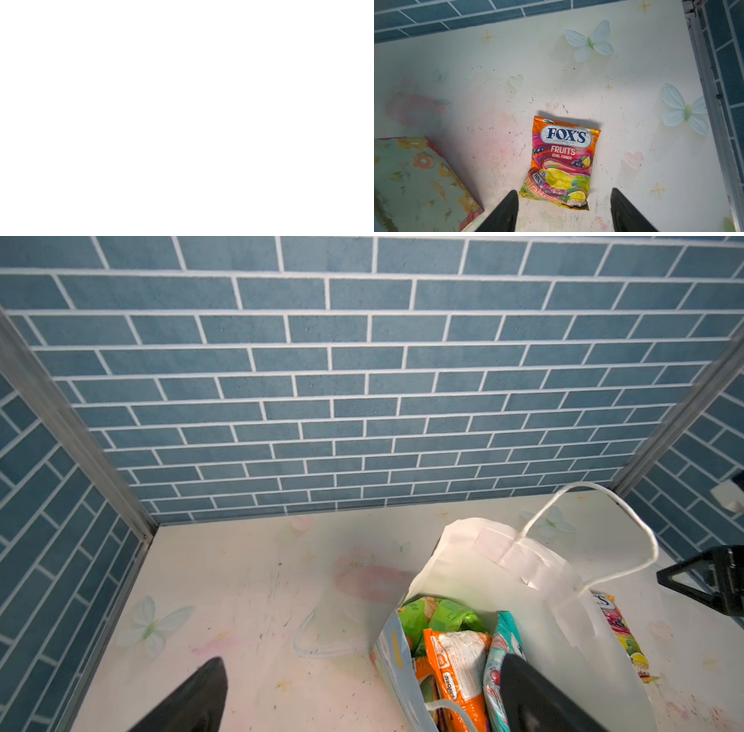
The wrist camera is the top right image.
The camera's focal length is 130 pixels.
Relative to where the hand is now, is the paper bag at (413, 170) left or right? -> left
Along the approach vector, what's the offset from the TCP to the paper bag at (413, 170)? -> 95mm
